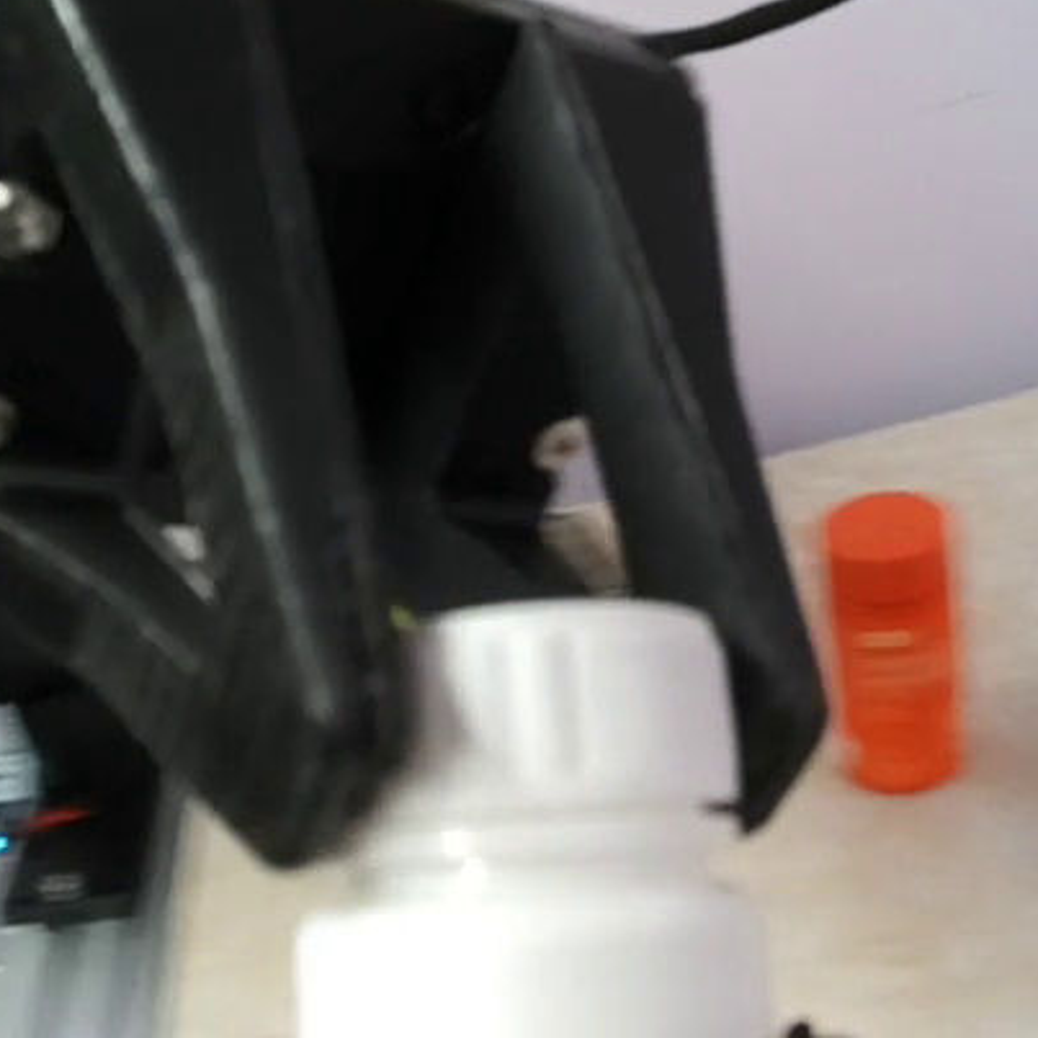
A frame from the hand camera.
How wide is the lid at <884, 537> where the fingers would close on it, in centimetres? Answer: 4.3 centimetres
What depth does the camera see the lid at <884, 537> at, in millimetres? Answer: 459 millimetres
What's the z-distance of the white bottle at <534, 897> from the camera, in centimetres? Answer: 7.5 centimetres
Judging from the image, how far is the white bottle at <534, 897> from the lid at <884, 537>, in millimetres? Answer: 405 millimetres
